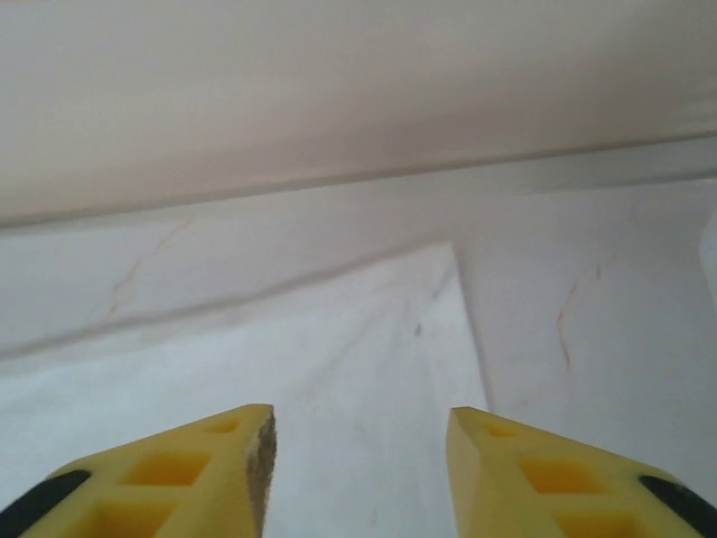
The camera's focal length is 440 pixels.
How far back from the lens is point (371, 350), in centimetres?
~19.7cm.

What is the distance between point (705, 294) and point (180, 145), measured point to point, in centimetres?
~24.0cm.

What's the z-distance of point (525, 80) from the camera, in centimetres?
~18.0cm.

